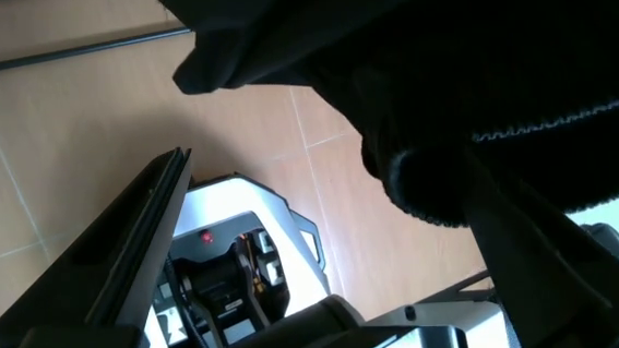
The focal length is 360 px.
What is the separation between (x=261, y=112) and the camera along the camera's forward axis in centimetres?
120.1

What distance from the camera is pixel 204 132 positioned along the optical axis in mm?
1118

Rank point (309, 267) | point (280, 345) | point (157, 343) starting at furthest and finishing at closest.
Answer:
point (309, 267), point (157, 343), point (280, 345)

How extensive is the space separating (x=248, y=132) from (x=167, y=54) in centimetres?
34.0

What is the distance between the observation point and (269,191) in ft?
3.160

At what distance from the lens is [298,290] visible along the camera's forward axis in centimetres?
101.3

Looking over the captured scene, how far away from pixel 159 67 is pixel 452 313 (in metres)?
1.019

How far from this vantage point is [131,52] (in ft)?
3.328

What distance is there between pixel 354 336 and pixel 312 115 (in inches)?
39.53

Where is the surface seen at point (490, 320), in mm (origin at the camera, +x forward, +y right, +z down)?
(340, 169, 137)

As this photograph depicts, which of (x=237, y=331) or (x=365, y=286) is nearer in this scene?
(x=237, y=331)

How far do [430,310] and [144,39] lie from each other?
1031mm

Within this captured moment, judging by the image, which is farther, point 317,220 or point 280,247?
point 317,220

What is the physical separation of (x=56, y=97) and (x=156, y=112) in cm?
25.7

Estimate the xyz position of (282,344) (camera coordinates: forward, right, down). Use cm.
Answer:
(39.0, -3.0, 18.6)

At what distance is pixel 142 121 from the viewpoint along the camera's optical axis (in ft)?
3.392

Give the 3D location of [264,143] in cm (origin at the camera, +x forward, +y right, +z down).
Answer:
(121.0, -15.1, -10.3)

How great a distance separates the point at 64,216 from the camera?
37.40 inches

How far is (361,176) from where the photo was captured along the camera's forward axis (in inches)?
54.67

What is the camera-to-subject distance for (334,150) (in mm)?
1332

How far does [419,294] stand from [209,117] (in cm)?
112.6

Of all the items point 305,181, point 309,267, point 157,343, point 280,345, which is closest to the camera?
point 280,345
